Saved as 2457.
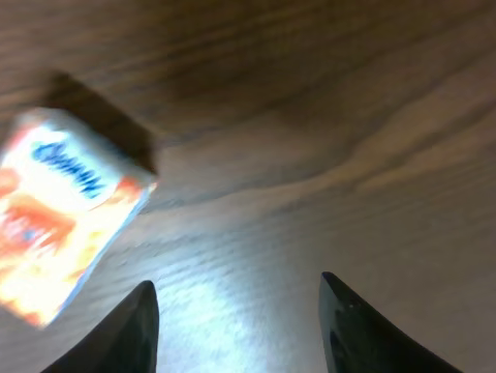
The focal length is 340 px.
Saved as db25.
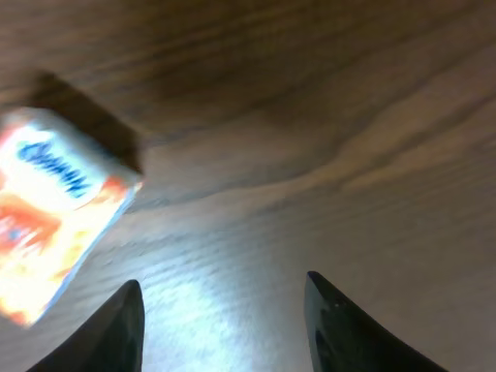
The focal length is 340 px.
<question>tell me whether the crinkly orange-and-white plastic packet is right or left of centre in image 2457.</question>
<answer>Left.</answer>
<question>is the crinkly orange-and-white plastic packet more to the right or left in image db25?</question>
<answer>Left.</answer>
